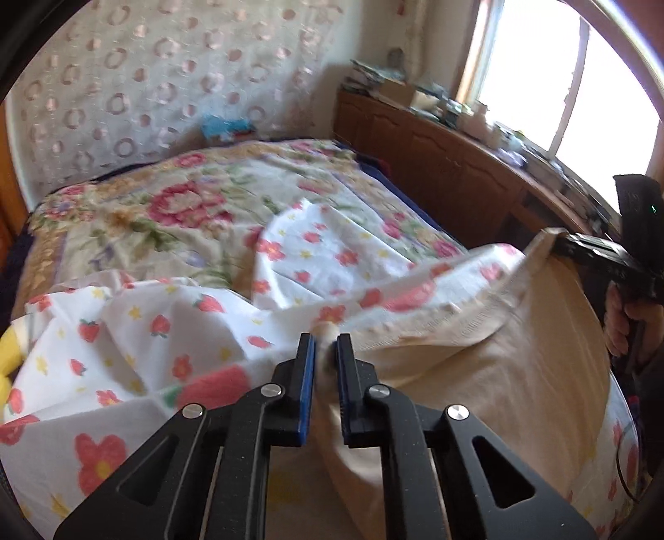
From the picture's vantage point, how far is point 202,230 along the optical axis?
57.4 cm

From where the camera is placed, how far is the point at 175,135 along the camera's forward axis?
3.979ft

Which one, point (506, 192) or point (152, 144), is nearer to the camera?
point (506, 192)

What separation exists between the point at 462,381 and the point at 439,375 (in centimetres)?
1.6

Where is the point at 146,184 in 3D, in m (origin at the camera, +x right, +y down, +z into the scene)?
(-0.626, -0.333, 0.693)

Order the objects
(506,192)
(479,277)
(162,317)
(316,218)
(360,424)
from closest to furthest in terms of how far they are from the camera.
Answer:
(360,424)
(479,277)
(162,317)
(316,218)
(506,192)

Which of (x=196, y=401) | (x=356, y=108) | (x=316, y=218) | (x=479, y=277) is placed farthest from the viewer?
(x=356, y=108)

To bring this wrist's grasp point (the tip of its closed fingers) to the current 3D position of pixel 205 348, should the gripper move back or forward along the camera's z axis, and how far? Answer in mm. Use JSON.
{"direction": "forward", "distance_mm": 159}

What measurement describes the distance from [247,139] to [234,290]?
3.951 ft

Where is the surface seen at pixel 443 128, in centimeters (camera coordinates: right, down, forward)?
(61.6, -78.8, 106.4)

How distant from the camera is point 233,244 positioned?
55.3 centimetres

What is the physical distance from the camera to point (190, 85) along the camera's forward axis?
103.4 centimetres

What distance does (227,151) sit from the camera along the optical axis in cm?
91.3

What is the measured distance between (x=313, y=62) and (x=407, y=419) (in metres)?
1.930

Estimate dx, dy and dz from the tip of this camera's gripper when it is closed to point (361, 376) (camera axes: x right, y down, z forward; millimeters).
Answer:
(13, 0, -44)

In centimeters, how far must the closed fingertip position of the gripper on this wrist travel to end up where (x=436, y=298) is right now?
10.9

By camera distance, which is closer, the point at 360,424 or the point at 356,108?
the point at 360,424

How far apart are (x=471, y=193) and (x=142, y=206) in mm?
1368

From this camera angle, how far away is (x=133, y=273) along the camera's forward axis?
1.443 ft

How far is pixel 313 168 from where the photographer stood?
90.4 centimetres

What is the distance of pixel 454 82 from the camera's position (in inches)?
45.22

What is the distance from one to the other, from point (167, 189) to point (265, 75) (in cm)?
115.3

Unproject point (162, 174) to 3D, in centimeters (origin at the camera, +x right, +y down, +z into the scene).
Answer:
(-59.3, -38.4, 74.4)

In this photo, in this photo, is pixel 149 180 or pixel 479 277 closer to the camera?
pixel 479 277

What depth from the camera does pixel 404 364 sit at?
132 millimetres

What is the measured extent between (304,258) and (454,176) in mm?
1026

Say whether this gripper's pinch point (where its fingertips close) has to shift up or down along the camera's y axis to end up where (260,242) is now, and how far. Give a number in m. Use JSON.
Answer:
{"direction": "up", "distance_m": 0.115}
